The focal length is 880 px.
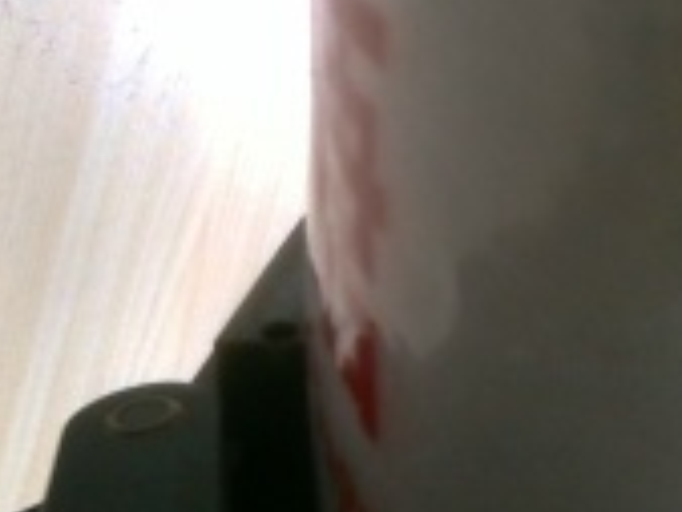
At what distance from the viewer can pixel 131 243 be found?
0.265 m

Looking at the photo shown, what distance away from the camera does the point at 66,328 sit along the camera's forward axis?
9.98 inches

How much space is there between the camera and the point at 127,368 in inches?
11.16

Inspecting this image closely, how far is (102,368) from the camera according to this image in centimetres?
27.3

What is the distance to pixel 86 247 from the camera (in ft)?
0.818

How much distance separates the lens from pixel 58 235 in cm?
23.9

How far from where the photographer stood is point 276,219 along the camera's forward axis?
13.24 inches

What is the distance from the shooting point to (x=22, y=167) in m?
0.221

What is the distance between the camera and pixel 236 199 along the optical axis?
0.307 m

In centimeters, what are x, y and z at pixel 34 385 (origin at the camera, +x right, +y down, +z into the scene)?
(-7.6, 3.3, 25.0)
